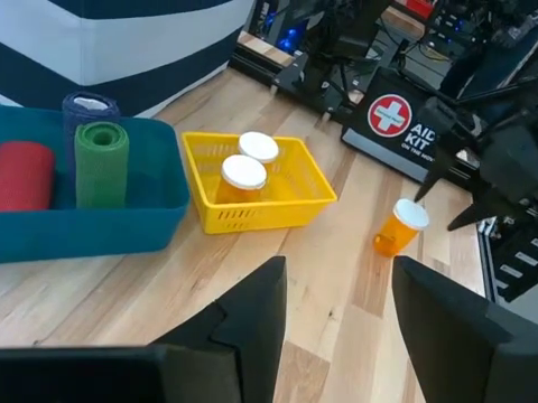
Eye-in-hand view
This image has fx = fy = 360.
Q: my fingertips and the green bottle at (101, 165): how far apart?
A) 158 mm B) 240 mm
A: B
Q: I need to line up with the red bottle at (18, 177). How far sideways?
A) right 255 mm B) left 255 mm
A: B
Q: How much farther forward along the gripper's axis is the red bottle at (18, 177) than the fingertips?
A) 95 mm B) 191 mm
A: B
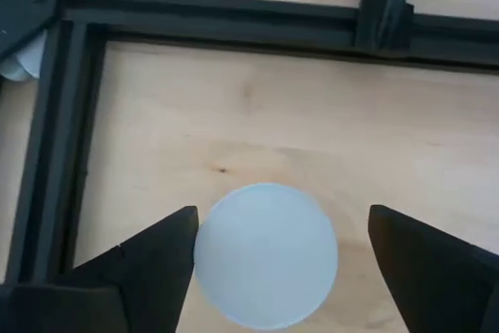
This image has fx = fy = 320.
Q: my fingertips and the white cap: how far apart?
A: 20 mm.
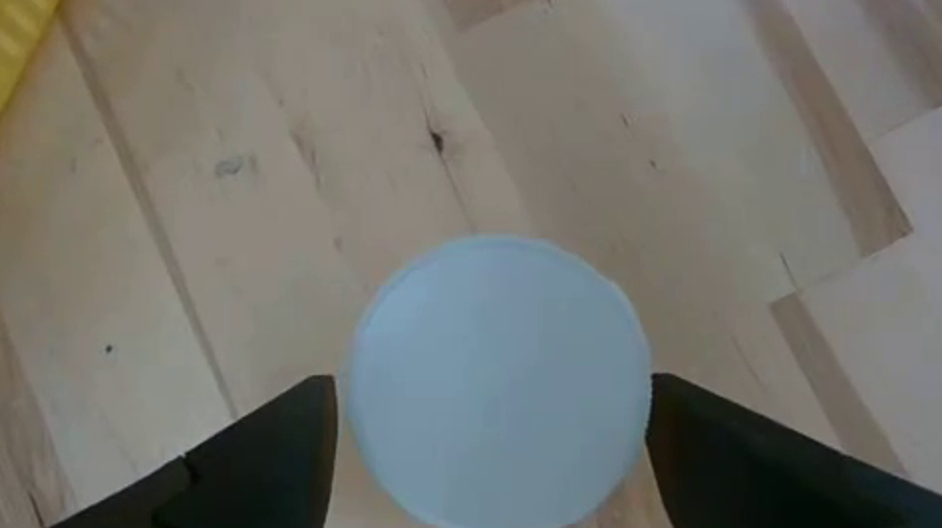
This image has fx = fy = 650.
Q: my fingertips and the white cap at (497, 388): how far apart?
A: 15 mm.
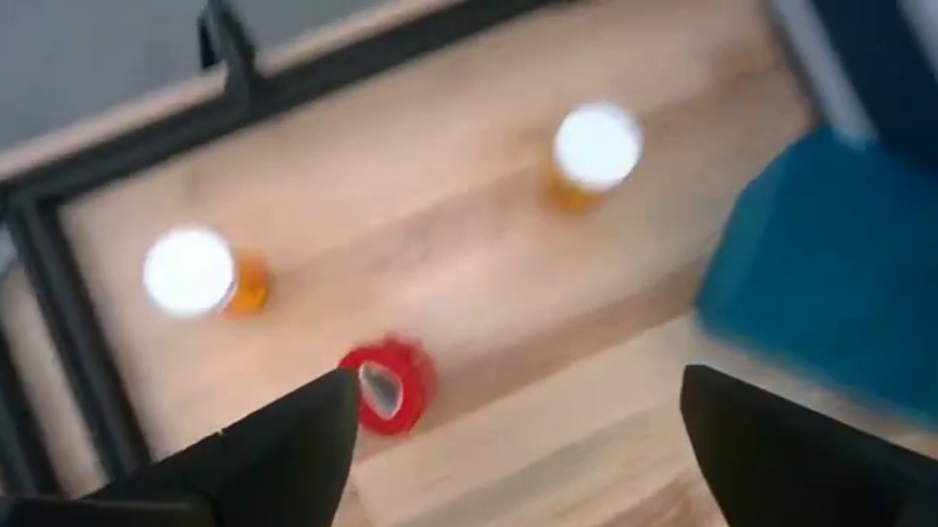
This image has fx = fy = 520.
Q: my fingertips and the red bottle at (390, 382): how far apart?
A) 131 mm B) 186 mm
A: A
